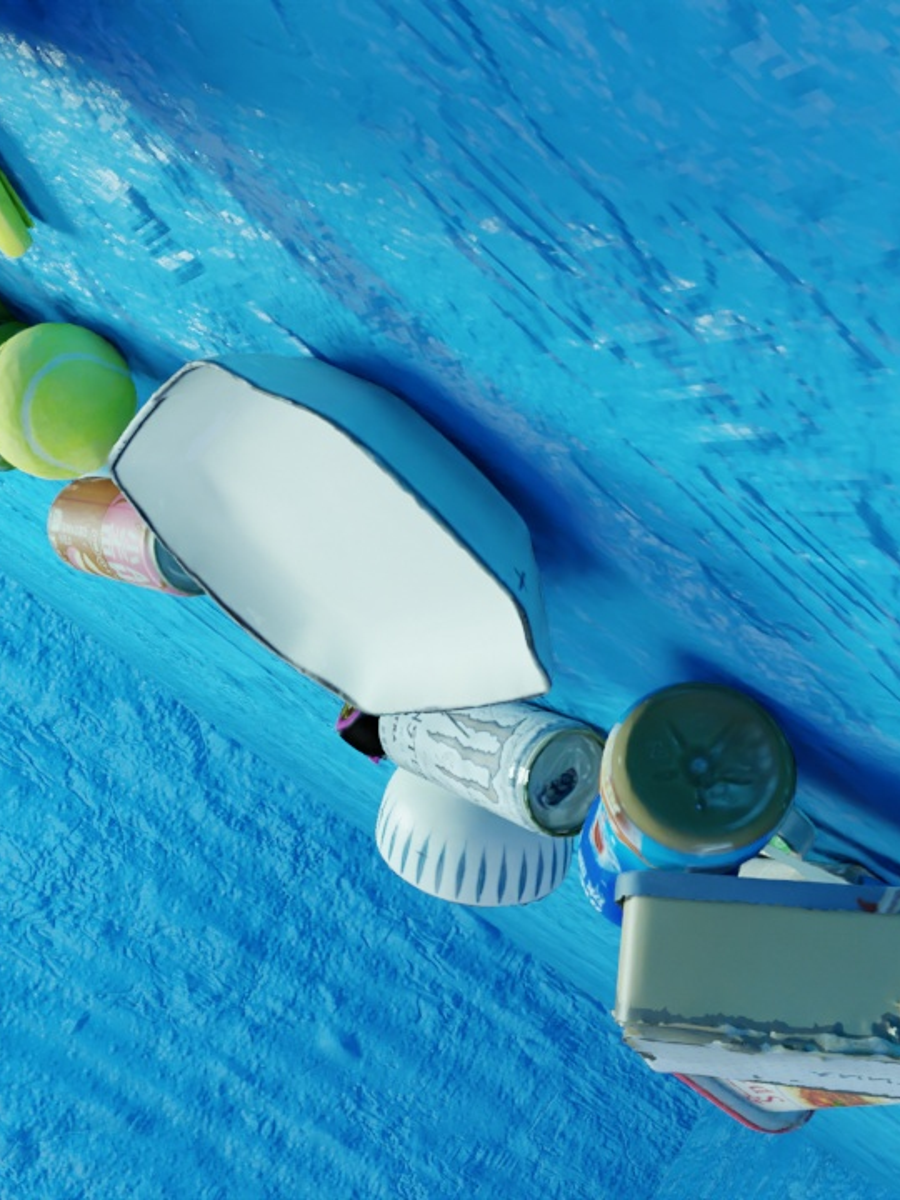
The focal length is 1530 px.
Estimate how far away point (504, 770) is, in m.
0.762
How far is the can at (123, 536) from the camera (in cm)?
84.6
